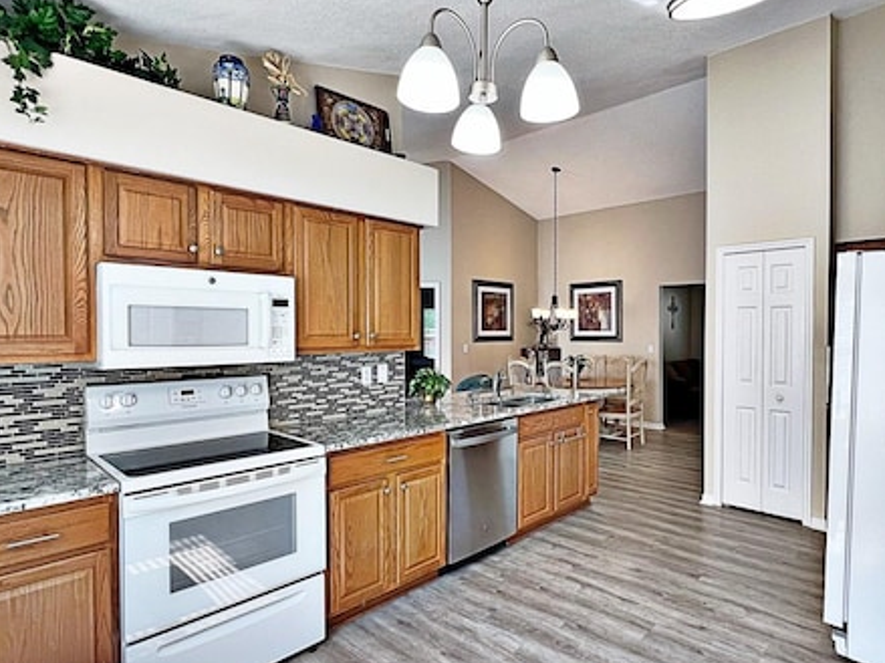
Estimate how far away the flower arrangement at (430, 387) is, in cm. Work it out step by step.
Endpoints: (409, 385), (450, 385)
True size ≈ 28.2 cm
Apparent size = 450 - 409 = 41 px
Focal length ≈ 550 px
Distance from the camera = focal length * true size / apparent size = 550 * 28.2 / 41 = 378.3 cm
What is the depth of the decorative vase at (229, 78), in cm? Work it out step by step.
Endpoints: (231, 54), (231, 106)
True size ≈ 25.6 cm
Apparent size = 106 - 54 = 52 px
Distance from the camera = focal length * true size / apparent size = 550 * 25.6 / 52 = 270.8 cm
